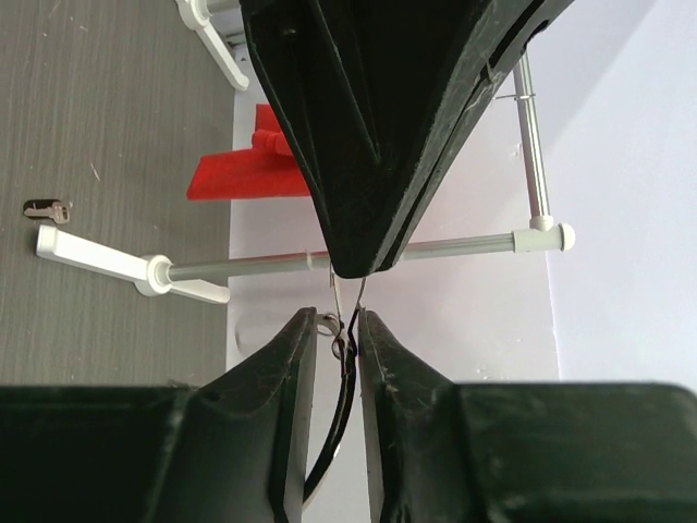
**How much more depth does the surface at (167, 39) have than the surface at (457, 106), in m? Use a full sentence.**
From the viewpoint, the surface at (167, 39) is farther than the surface at (457, 106) by approximately 0.605 meters.

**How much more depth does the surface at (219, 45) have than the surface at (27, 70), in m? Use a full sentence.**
From the viewpoint, the surface at (219, 45) is farther than the surface at (27, 70) by approximately 0.365 meters.

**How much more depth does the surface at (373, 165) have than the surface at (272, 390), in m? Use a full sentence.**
From the viewpoint, the surface at (373, 165) is farther than the surface at (272, 390) by approximately 0.036 meters.

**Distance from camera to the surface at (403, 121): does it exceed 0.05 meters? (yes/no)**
Yes

